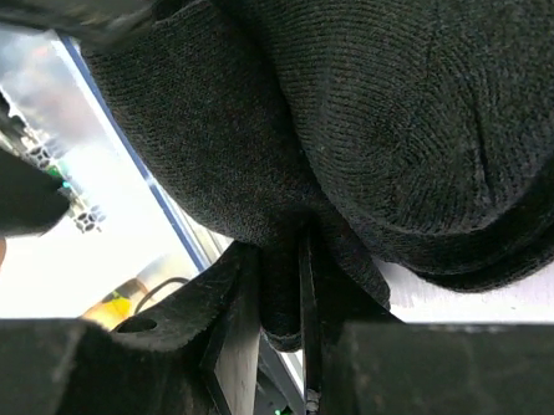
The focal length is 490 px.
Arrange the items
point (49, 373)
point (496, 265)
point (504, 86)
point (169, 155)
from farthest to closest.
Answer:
1. point (169, 155)
2. point (496, 265)
3. point (504, 86)
4. point (49, 373)

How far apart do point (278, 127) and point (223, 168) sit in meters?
0.016

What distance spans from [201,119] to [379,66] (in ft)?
0.153

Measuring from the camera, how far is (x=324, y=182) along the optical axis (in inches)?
4.39

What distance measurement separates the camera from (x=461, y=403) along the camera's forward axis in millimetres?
32

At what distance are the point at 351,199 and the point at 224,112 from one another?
0.036 meters

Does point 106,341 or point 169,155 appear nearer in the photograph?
point 106,341

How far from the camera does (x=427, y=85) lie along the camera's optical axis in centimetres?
7.7

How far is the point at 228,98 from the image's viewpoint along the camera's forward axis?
0.366ft

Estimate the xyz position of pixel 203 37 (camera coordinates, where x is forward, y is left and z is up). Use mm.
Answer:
(106, 16, 37)

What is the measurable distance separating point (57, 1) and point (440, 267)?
0.277ft

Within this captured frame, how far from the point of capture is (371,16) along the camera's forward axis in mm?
80

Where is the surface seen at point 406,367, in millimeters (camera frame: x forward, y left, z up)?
(33, -9, -11)

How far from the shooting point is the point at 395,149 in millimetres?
87

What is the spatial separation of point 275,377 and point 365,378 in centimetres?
33.8

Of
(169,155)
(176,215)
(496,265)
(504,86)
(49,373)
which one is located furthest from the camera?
(176,215)

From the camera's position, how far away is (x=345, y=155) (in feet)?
0.318

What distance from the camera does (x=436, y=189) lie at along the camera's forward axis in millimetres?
82

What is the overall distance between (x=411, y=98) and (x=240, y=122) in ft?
0.151

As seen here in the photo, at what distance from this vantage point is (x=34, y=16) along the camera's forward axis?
71mm

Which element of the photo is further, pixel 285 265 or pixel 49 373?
pixel 285 265

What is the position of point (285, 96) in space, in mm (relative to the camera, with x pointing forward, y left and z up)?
(113, -2, 26)

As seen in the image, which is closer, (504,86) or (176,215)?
(504,86)
